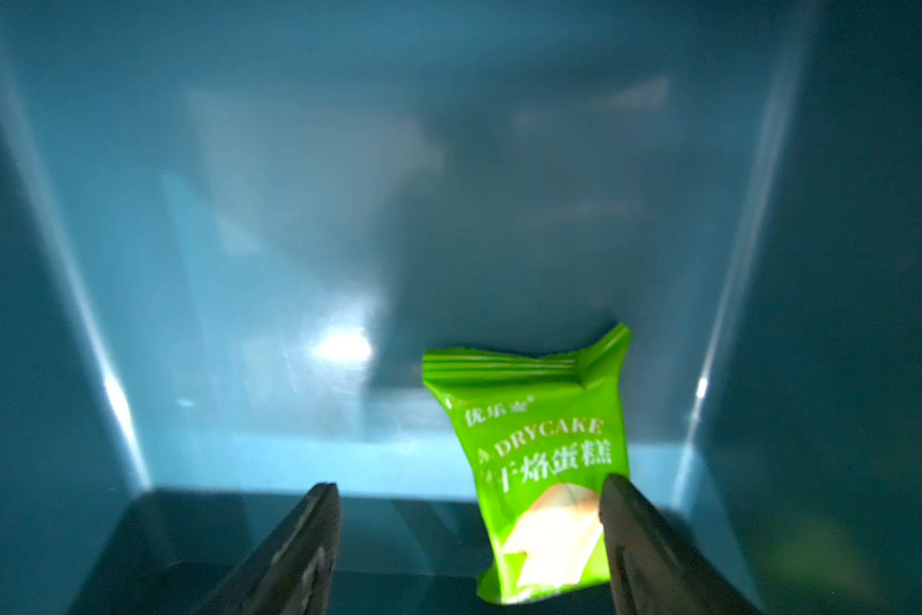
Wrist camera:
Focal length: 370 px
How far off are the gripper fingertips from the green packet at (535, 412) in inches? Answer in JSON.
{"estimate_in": 1.1}
